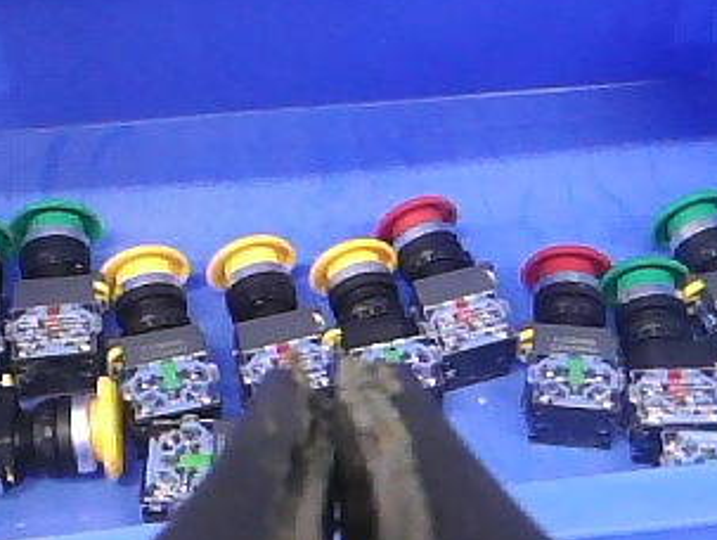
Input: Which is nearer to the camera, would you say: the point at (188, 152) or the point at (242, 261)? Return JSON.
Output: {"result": "point at (242, 261)"}
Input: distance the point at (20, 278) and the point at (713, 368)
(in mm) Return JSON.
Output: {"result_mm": 280}
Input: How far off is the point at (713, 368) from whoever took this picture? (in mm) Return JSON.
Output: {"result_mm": 456}
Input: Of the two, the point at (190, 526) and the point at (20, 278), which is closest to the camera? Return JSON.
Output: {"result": "point at (190, 526)"}
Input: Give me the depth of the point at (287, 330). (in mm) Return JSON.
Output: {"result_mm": 457}
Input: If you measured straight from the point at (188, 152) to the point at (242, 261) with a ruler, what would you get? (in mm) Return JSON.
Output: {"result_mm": 98}
